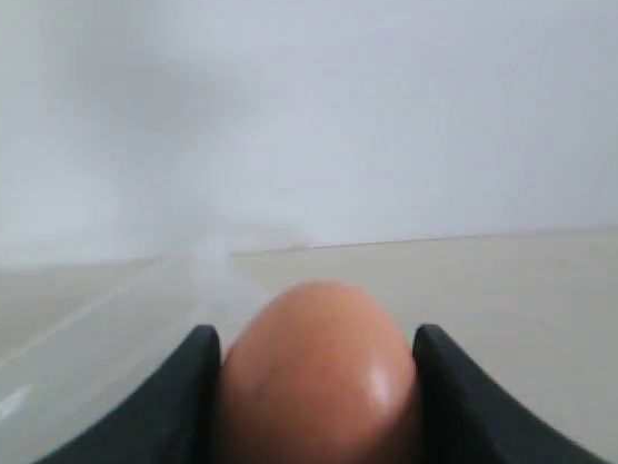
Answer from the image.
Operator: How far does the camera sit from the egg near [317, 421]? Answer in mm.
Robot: about 81 millimeters
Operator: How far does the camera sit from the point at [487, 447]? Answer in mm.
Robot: about 73 millimeters
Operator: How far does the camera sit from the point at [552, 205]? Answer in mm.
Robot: about 492 millimeters
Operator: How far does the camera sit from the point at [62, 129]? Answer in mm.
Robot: about 492 millimeters
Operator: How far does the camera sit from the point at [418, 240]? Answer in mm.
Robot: about 515 millimeters
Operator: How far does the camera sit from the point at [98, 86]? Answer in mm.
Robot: about 466 millimeters
